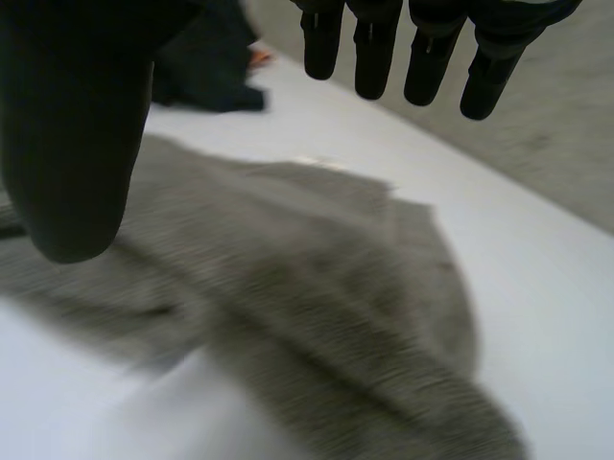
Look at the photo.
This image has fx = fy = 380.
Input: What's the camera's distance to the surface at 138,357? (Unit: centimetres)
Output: About 22.6 cm.
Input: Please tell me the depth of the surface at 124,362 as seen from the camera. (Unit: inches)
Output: About 8.8 in.
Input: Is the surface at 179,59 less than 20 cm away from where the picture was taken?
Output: No.
